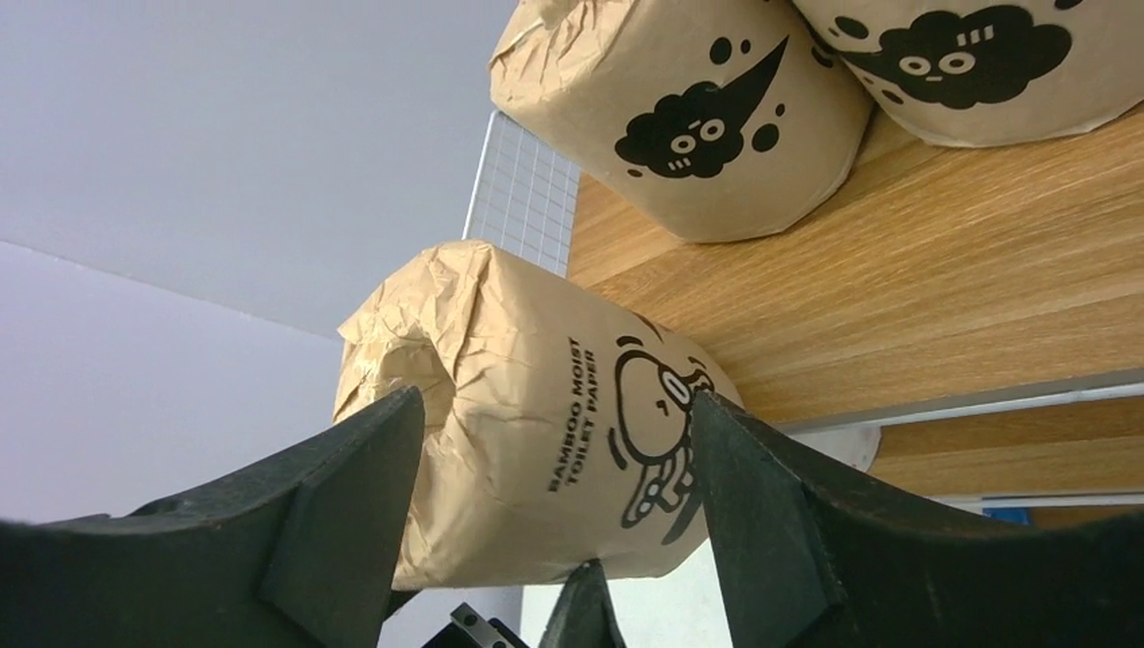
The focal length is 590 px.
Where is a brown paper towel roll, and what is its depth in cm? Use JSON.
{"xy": [688, 95], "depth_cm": 18.0}
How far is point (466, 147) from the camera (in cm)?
62.7
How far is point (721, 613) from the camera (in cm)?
64.9
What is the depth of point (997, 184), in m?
0.176
